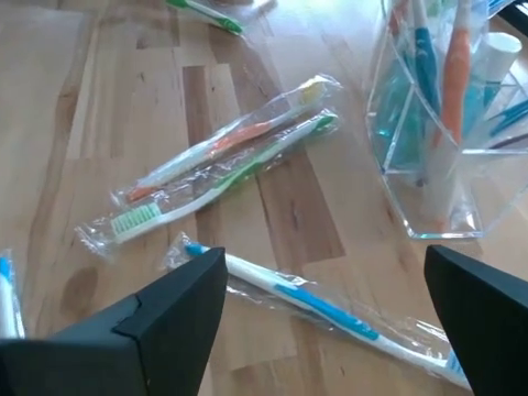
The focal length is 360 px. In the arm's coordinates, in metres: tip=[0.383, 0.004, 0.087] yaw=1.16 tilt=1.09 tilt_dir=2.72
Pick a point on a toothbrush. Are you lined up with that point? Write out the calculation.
Toothbrush: at (133, 223)
Spot straight below the gripper: (314, 362)
Offset right in the image ~ -0.108 m
Offset up in the image ~ 0.073 m
Image right, in the arm's axes = (cos(yaw), sin(yaw)) = (cos(1.16), sin(1.16)) = (0.399, 0.917)
Image up, in the arm's axes = (-sin(yaw), cos(yaw)) = (-0.917, 0.399)
Move = offset right * image right + offset up * image up = -0.108 * (0.399, 0.917) + 0.073 * (-0.917, 0.399) = (-0.110, -0.070) m
Goal = tip + move = (0.383, 0.004) + (-0.110, -0.070) = (0.273, -0.066) m
Distance to move = sqrt((-0.110)**2 + (-0.070)**2) = 0.130 m
Lined up (within 0.02 m)? 0.130 >= 0.02, so no
